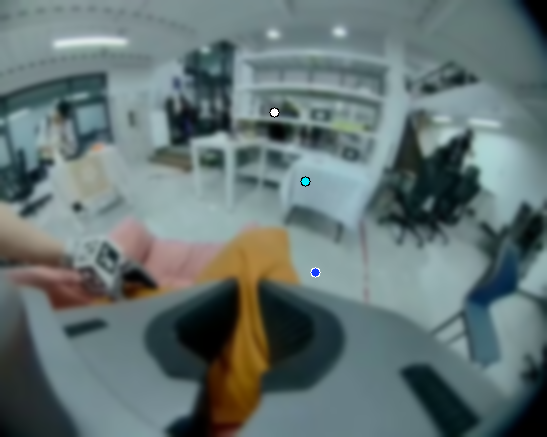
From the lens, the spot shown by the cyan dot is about 4.0 ft away.
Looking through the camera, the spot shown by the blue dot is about 3.8 ft away.
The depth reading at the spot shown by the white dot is 6.4 ft.
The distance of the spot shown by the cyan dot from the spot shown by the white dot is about 4.9 ft.
